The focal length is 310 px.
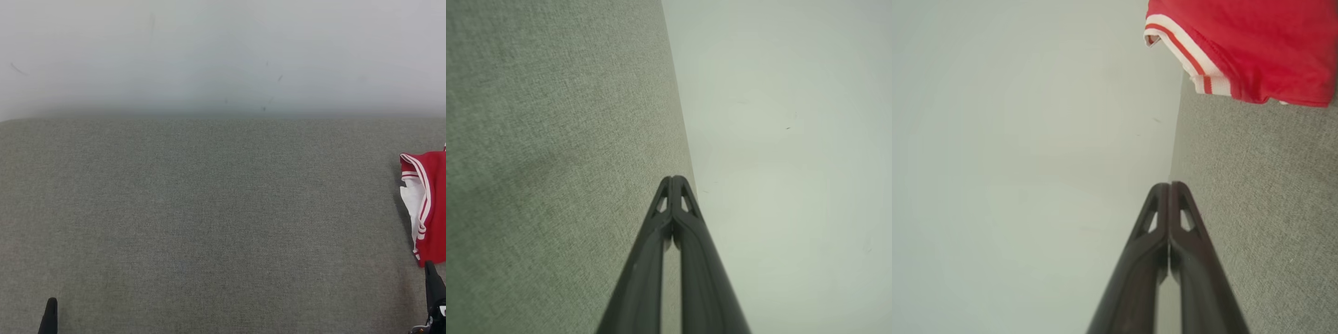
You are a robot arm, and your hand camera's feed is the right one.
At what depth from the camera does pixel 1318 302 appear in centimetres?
13.3

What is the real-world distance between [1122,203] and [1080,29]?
1.016ft

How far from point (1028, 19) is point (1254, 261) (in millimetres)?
480

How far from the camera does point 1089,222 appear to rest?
0.61 metres

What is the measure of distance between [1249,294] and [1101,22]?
0.45m

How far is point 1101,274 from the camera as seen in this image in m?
0.64

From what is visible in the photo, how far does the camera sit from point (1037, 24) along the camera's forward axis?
506 millimetres

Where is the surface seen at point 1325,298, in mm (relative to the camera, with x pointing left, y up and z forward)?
(-97, -62, 129)

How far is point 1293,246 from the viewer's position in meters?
0.15

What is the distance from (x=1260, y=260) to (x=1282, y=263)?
0.02m

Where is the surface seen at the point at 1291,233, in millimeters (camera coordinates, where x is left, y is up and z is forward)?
(-96, -37, 157)

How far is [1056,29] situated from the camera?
0.51 m

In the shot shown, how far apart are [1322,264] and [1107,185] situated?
469mm

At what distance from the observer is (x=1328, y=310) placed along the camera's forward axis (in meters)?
0.13

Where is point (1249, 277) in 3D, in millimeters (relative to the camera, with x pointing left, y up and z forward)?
(-88, -74, 195)

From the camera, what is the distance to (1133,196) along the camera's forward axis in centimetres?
59.4

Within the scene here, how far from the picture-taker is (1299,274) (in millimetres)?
148

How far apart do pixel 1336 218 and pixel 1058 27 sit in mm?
490
